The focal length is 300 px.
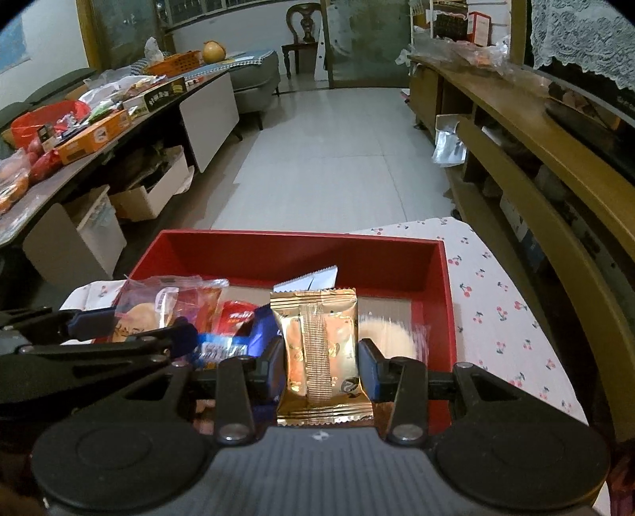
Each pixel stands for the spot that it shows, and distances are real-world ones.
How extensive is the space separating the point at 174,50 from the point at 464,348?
4081mm

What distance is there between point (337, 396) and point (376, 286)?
16.6cm

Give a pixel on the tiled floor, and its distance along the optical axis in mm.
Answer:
(329, 158), 1118 mm

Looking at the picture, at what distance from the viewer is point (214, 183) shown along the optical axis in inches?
41.75

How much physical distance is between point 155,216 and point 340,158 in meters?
0.73

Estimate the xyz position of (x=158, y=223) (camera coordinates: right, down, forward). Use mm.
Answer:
(-440, -144, 710)

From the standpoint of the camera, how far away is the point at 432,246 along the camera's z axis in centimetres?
23.6

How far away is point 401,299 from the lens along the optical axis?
281 mm

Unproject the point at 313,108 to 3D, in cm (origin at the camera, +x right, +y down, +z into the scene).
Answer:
(-4.4, -105.7, 164.8)

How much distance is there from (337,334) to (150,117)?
2.489 ft

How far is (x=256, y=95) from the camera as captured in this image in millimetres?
1273

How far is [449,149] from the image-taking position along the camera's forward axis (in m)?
0.75

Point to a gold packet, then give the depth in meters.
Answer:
(322, 353), 0.141 meters

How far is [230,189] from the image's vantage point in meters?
1.02

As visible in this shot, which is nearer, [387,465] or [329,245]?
[387,465]

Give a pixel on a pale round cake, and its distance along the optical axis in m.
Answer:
(387, 329), 0.196 m

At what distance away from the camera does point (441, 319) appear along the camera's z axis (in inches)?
8.00

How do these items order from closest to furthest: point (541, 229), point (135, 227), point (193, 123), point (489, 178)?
point (541, 229), point (489, 178), point (135, 227), point (193, 123)

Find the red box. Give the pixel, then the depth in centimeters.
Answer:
[438, 278], 22.1 centimeters

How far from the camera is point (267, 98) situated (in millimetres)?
1440

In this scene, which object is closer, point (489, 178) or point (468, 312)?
point (468, 312)

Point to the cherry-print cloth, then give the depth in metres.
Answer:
(504,317), 0.256 metres
